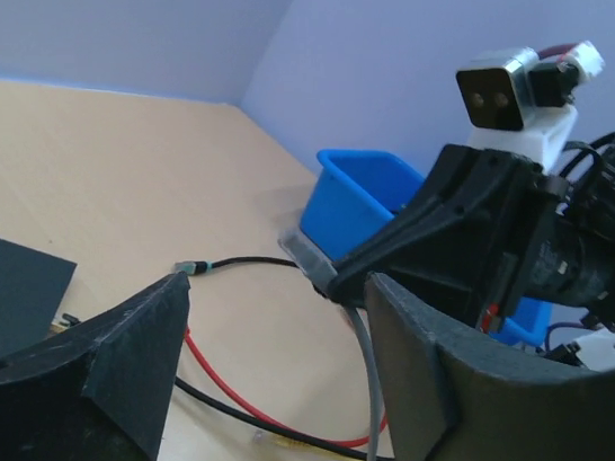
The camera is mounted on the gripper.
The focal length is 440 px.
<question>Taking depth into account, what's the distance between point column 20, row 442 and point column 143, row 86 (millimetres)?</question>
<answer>810 millimetres</answer>
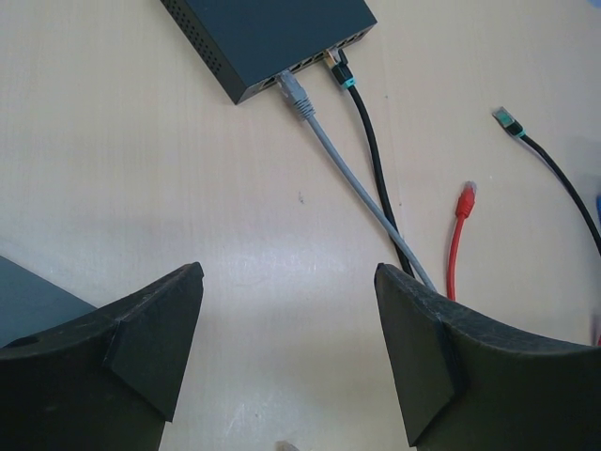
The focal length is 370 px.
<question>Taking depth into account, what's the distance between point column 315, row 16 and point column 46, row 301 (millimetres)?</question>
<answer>266 millimetres</answer>
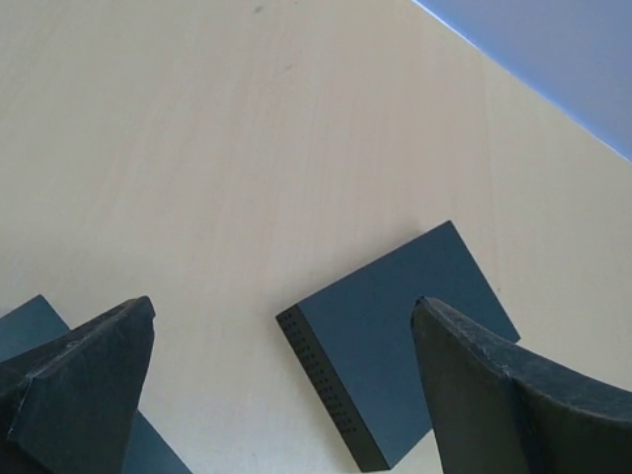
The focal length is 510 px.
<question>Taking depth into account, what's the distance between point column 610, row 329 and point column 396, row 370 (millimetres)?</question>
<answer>304 millimetres</answer>
